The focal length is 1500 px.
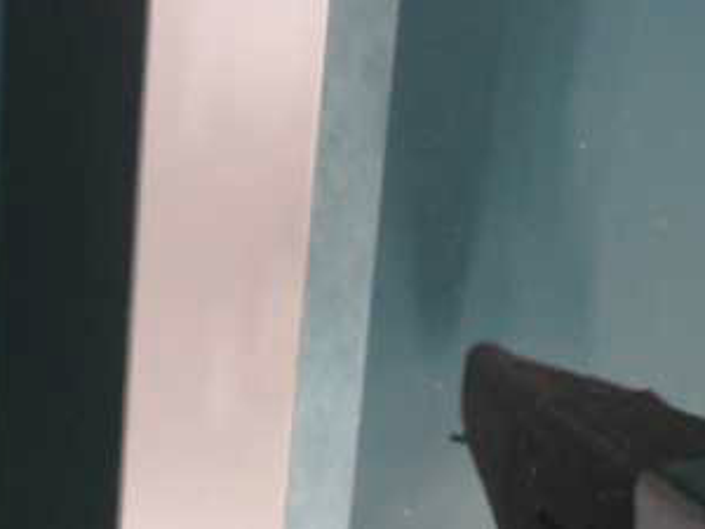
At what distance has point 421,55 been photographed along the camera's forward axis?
167 millimetres

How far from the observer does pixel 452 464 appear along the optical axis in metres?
0.180

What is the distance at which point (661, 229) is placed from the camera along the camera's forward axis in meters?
0.182

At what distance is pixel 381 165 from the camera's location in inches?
6.61

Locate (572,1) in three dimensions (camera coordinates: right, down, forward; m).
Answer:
(0.025, -0.030, 0.174)

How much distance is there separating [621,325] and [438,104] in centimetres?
3.7

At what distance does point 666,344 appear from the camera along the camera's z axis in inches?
7.30

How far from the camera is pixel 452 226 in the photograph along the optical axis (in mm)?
173

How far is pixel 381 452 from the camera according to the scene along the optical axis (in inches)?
6.95

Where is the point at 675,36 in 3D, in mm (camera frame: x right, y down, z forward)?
(37, -26, 178)

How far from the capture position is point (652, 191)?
0.594 feet

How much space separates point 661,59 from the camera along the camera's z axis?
178 millimetres

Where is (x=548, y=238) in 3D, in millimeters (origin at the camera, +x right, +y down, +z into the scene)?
(23, -3, 178)

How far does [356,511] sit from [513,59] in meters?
0.055
